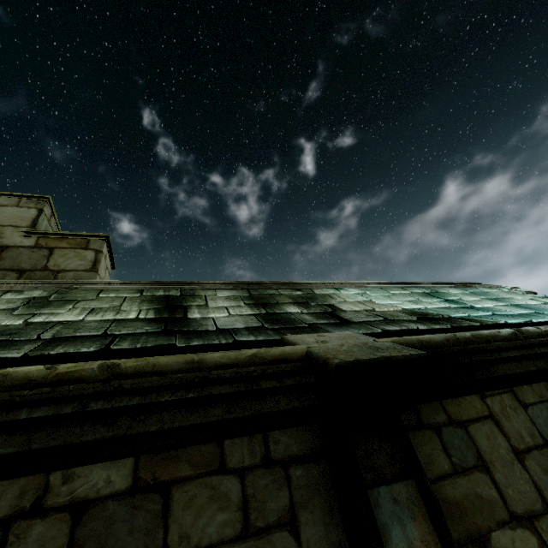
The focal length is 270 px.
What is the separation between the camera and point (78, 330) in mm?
2201

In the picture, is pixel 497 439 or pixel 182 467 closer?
pixel 182 467

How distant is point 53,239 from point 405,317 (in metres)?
4.82

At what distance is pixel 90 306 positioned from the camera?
2779 millimetres

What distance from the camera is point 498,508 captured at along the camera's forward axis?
1.74 m

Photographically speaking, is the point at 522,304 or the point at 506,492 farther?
the point at 522,304

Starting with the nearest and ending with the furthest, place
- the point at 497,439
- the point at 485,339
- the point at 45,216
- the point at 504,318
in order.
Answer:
1. the point at 497,439
2. the point at 485,339
3. the point at 504,318
4. the point at 45,216

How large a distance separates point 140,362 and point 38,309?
1838mm

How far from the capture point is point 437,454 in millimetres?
1856

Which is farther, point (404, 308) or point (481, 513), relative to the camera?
point (404, 308)

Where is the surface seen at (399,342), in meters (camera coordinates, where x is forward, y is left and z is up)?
(2.05, -0.94, -0.51)

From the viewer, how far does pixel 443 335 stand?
223cm

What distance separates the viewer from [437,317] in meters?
3.28

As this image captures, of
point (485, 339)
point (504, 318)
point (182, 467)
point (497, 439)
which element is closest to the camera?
point (182, 467)

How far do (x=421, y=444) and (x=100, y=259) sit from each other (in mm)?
4282

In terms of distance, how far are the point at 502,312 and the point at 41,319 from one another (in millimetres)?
5189

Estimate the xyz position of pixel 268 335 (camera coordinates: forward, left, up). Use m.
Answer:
(2.28, 0.05, -0.51)

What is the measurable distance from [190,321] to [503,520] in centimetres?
261

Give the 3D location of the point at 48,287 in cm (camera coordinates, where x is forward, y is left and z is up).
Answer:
(311, 256, -15)

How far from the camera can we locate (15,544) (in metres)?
1.16

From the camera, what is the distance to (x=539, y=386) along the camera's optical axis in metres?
2.48

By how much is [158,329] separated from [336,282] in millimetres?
3092

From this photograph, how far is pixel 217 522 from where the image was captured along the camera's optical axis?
1361mm
